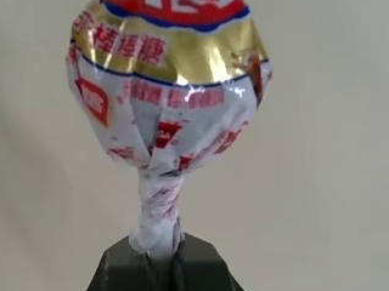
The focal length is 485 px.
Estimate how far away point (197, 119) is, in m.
0.073
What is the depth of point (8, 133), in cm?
15.6
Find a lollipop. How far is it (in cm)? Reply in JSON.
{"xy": [168, 71], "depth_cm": 7.1}
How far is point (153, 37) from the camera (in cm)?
7.2
